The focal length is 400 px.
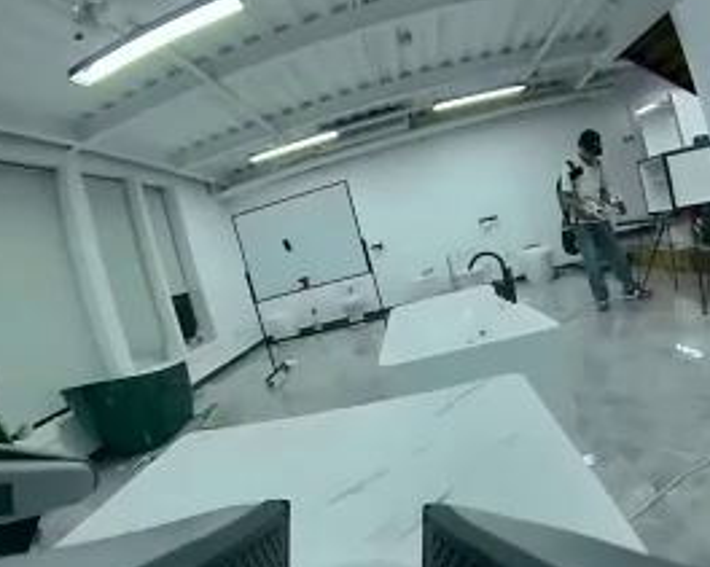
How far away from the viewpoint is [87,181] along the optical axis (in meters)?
3.898

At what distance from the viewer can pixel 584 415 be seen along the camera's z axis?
1834 mm

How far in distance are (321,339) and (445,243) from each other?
1.956 metres

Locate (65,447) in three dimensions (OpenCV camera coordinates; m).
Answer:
(-2.287, 1.260, 2.676)

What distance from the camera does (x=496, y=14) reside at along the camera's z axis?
350.8 cm

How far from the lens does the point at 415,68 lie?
4480 mm

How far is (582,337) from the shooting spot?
292.9cm

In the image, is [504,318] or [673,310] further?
[673,310]

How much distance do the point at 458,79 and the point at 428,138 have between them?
2.644 ft

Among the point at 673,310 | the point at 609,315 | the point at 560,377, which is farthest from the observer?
the point at 609,315

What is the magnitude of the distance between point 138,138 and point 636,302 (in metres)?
5.387

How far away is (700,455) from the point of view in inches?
47.88

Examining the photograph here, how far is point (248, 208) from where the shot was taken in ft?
17.078

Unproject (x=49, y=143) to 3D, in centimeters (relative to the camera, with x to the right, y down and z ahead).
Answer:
(-290.3, -136.4, 329.4)

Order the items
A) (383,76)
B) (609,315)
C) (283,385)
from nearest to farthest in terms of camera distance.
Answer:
1. (609,315)
2. (283,385)
3. (383,76)

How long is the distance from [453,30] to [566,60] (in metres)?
1.671

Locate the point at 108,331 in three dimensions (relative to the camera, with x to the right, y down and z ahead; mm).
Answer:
(-2395, 448, 3608)

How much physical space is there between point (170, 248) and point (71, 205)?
148.9 cm

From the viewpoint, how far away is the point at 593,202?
134.77 inches

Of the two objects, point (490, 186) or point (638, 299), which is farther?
point (490, 186)

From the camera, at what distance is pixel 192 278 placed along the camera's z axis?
485.5 cm

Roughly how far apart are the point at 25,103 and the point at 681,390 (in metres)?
4.925

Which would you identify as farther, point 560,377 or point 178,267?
point 178,267
